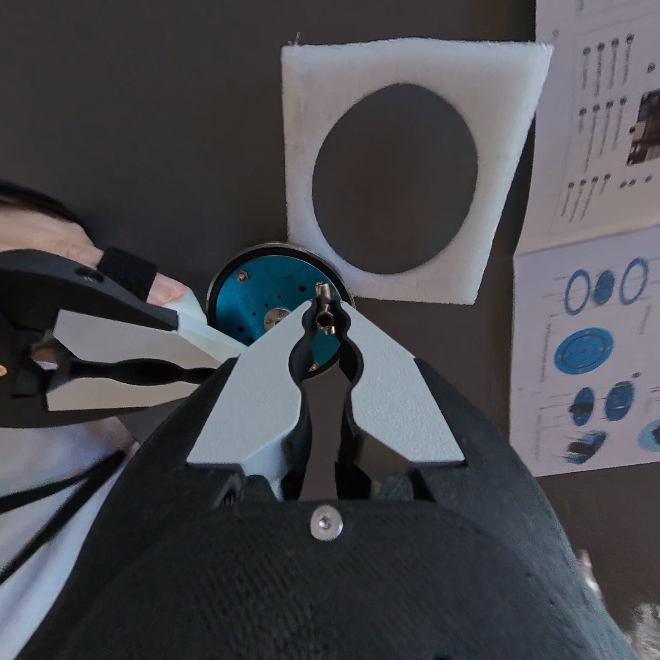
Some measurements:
Input: Find out if pixel <319, 16> is farther than 0.06 m from the camera
Options: No | Yes
Output: Yes
Input: Tell me the distance from the viewpoint to the small metal key at <323, 318>.
Options: 0.396 m | 0.079 m | 0.231 m | 0.135 m
Output: 0.135 m
Input: Give the depth of the blue disc at <246, 307> relative to the camera.
Options: 0.040 m | 0.083 m | 0.171 m | 0.351 m
Output: 0.171 m
Input: Which is nearer in depth, pixel <257, 439> or pixel <352, 188>?
Options: pixel <257, 439> | pixel <352, 188>
Output: pixel <257, 439>
Input: Pixel <96, 344> and pixel <492, 507>: which is further from the camera?
Options: pixel <492, 507> | pixel <96, 344>
Output: pixel <96, 344>
